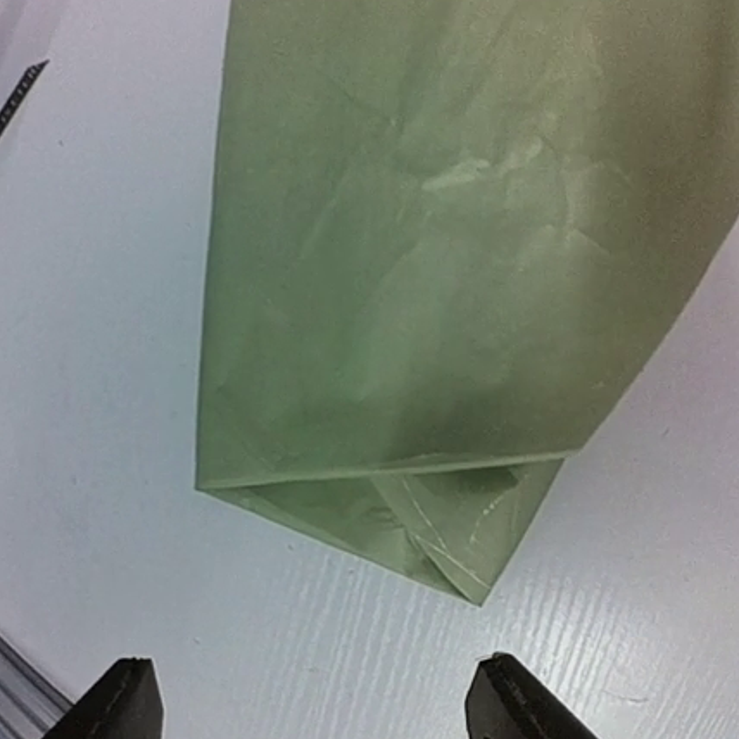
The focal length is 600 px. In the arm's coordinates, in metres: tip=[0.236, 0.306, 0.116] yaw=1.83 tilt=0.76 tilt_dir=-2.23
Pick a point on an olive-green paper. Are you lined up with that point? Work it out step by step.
Olive-green paper: at (484, 182)
Going straight down, the gripper lands at: (482, 572)
Error right in the picture: about 0.014 m
Error up in the picture: about 0.119 m
Picture right, in the arm's axes = (cos(yaw), sin(yaw)) = (cos(1.83), sin(1.83)) = (-0.256, 0.967)
Picture up, in the arm's axes = (-sin(yaw), cos(yaw)) = (-0.967, -0.256)
Move = error right * picture right + error up * picture up = 0.014 * (-0.256, 0.967) + 0.119 * (-0.967, -0.256) = (-0.119, -0.017) m
New position = tip + move = (0.236, 0.306) + (-0.119, -0.017) = (0.117, 0.289) m
Length of the move = sqrt((-0.119)^2 + (-0.017)^2) = 0.120 m
Lined up (within 0.02 m)? 0.120 >= 0.02, so no
